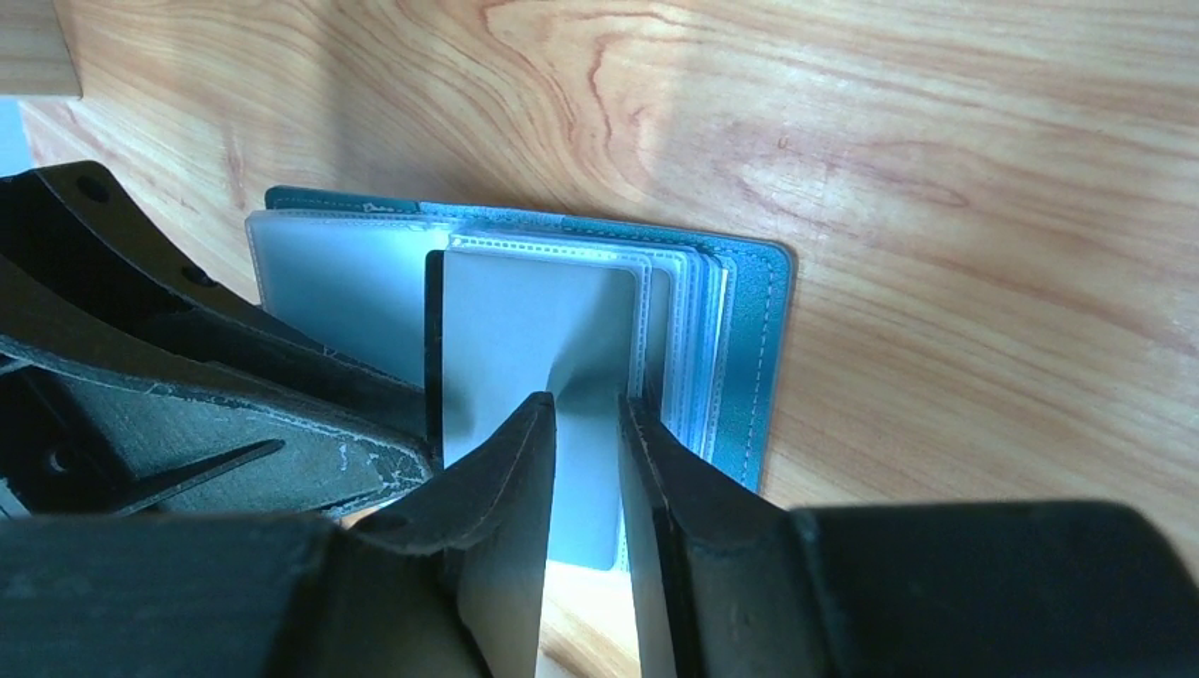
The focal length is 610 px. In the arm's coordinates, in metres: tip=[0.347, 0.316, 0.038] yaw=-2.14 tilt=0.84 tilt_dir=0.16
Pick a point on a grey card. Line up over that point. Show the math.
Grey card: pixel (539, 317)
Spot straight below the gripper: (582, 402)
Offset right in the image ≈ -0.010 m
Offset up in the image ≈ 0.021 m
Image right, in the arm's axes = (cos(yaw), sin(yaw)) = (cos(-2.14), sin(-2.14)) = (-0.539, -0.842)
Image up, in the arm's axes = (-sin(yaw), cos(yaw)) = (0.842, -0.539)
Move = offset right * image right + offset up * image up = -0.010 * (-0.539, -0.842) + 0.021 * (0.842, -0.539) = (0.023, -0.003) m
Target = tip + move = (0.347, 0.316) + (0.023, -0.003) = (0.370, 0.313) m
Distance to move = sqrt(0.023^2 + (-0.003)^2) = 0.023 m
Lined up before moving (within 0.02 m)? 0.023 >= 0.02, so no
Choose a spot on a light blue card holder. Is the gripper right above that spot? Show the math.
Light blue card holder: pixel (759, 262)
Spot straight below the gripper: (582, 402)
Offset right in the image ≈ 0.037 m
Offset up in the image ≈ 0.037 m
Image right, in the arm's axes = (cos(yaw), sin(yaw)) = (cos(-2.14), sin(-2.14)) = (-0.539, -0.842)
Image up, in the arm's axes = (-sin(yaw), cos(yaw)) = (0.842, -0.539)
Move = offset right * image right + offset up * image up = 0.037 * (-0.539, -0.842) + 0.037 * (0.842, -0.539) = (0.011, -0.051) m
Target = tip + move = (0.347, 0.316) + (0.011, -0.051) = (0.358, 0.265) m
Distance to move = sqrt(0.011^2 + (-0.051)^2) = 0.052 m
Lined up (within 0.02 m)? 0.052 >= 0.02, so no
